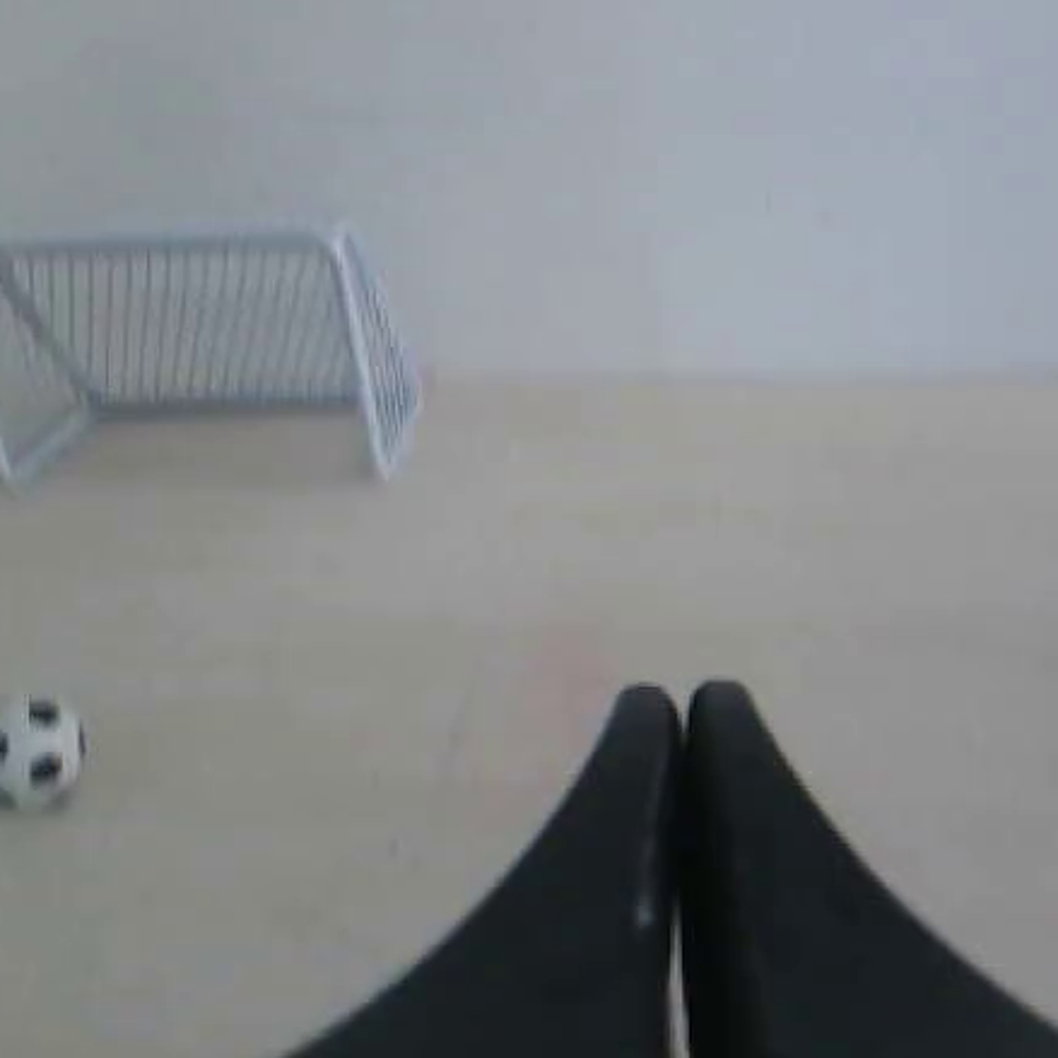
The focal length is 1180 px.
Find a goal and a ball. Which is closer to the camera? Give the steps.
Goal: at (169, 331), depth ≈ 67.2 cm
Ball: at (34, 753), depth ≈ 40.8 cm
Depths: 40.8 < 67.2
Closer to the camera: ball
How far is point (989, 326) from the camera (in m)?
0.669
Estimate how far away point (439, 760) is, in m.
0.426
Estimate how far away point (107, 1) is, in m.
0.620
